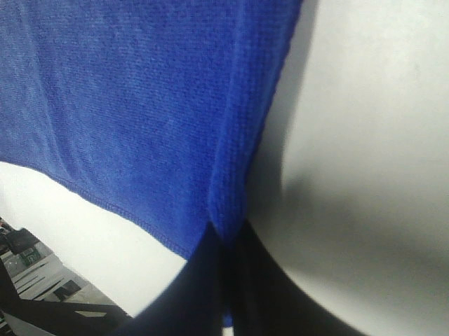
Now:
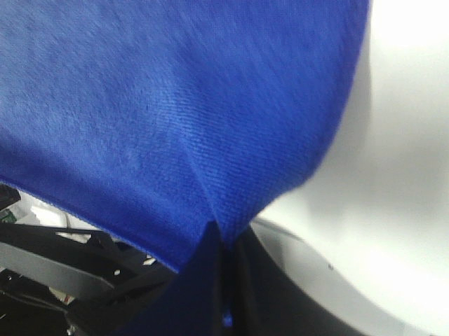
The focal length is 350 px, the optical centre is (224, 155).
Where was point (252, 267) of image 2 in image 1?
on the gripper
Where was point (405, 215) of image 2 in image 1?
out of view
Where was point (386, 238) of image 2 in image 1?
out of view
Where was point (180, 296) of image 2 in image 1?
on the gripper
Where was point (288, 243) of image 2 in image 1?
out of view
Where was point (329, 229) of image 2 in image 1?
out of view
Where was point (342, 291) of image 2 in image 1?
out of view
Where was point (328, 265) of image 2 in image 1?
out of view
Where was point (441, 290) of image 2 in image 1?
out of view
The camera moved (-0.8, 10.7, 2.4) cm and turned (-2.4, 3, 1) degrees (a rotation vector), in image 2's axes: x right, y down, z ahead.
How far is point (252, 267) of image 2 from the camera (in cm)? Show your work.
In image 1: it moves with the camera, so can't triangulate
Estimated depth ≈ 8.6 cm
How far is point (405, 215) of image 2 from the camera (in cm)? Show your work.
In image 1: out of view, so can't triangulate
Estimated depth ≈ 12.9 cm
